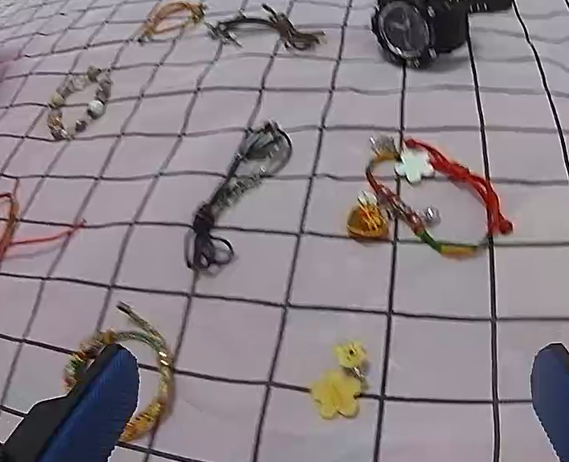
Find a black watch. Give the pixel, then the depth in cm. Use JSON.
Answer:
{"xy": [422, 26], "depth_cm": 29.6}

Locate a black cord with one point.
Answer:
[206, 218]

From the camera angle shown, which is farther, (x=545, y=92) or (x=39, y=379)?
(x=545, y=92)

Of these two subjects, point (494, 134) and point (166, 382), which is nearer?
point (166, 382)

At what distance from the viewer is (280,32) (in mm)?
364

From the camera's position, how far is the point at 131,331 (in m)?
0.232

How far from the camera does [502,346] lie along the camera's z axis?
19.5cm

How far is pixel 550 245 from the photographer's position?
0.217m

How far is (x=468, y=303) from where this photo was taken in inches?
8.29

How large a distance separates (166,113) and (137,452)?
0.732ft

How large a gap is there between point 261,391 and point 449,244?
11.2cm

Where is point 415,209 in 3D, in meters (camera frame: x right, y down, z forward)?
(0.066, -0.011, 0.244)

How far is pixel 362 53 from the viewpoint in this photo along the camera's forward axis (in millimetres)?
336

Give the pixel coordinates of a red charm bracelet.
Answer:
(424, 199)

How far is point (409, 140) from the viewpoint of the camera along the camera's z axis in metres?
0.270

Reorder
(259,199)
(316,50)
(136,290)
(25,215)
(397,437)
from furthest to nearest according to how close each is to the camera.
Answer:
1. (316,50)
2. (25,215)
3. (259,199)
4. (136,290)
5. (397,437)

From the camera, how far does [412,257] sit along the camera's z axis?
23.0 cm

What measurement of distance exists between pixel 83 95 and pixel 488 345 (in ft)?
1.121

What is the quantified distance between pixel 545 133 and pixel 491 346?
0.138 m

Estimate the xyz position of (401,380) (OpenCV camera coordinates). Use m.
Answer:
(0.048, 0.063, 0.196)

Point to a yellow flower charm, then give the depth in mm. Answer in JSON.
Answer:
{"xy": [339, 384], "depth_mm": 199}
